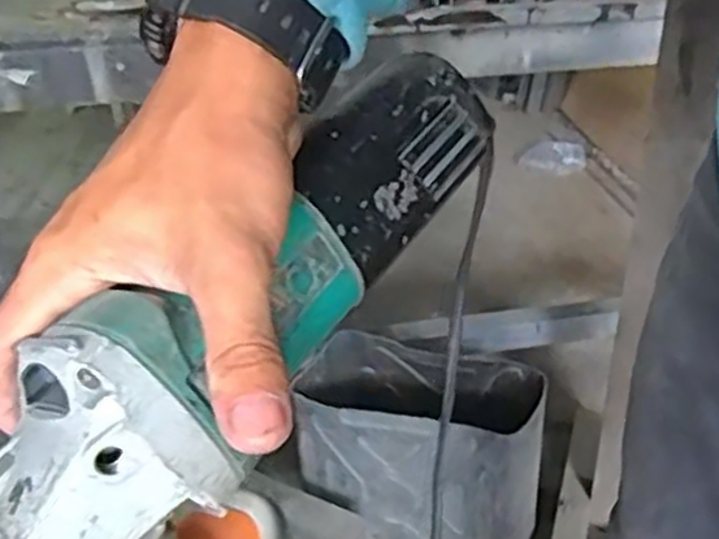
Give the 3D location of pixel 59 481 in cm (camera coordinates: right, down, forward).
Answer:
(-8.5, 6.1, 24.3)

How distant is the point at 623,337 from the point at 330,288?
0.933 meters

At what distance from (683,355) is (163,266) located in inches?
13.78

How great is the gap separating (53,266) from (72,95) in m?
0.986

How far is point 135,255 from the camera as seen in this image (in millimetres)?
274

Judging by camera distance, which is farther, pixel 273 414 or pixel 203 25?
pixel 203 25

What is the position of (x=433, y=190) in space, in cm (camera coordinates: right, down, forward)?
(3.0, -3.1, 34.4)

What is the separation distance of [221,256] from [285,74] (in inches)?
2.65

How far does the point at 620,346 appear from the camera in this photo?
1.160 meters

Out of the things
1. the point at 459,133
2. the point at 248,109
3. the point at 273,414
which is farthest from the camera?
the point at 459,133

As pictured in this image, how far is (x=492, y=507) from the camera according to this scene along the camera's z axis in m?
1.178

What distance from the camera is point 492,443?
1.150m

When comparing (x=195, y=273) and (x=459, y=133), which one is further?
(x=459, y=133)

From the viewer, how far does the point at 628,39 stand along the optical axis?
4.185 ft

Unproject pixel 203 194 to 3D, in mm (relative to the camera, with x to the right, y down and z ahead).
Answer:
(-47, -22, 265)

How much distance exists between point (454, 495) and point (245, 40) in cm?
97.5

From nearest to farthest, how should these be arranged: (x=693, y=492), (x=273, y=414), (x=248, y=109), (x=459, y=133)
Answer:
(x=273, y=414) < (x=248, y=109) < (x=459, y=133) < (x=693, y=492)

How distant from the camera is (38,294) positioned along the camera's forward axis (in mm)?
282

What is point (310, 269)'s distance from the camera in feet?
0.997

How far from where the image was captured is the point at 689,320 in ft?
1.637

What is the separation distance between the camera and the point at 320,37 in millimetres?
290

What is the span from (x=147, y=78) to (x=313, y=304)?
97.7 cm
